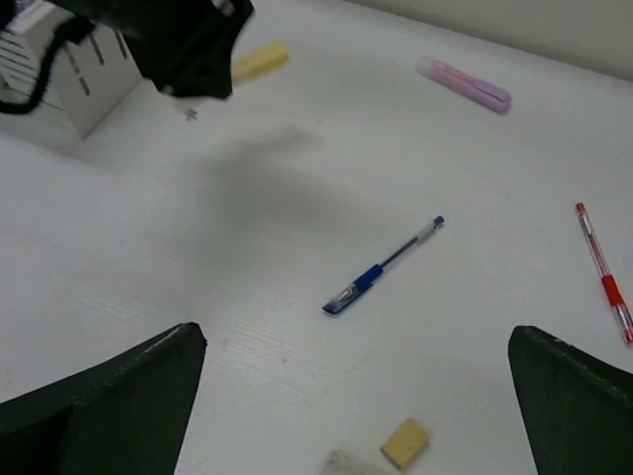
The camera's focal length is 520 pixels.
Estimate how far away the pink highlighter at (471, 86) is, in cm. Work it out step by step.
Actual size ~ 11.9 cm
Edge pixels: (419, 61), (509, 105)
Size in the image = sqrt((509 - 419)**2 + (105 - 61)**2) = 100 px
Distance from the camera = focal length * actual size / size in the image = 520 * 11.9 / 100 = 61.9 cm
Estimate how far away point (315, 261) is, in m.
0.473
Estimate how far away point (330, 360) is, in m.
0.427
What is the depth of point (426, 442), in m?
0.394
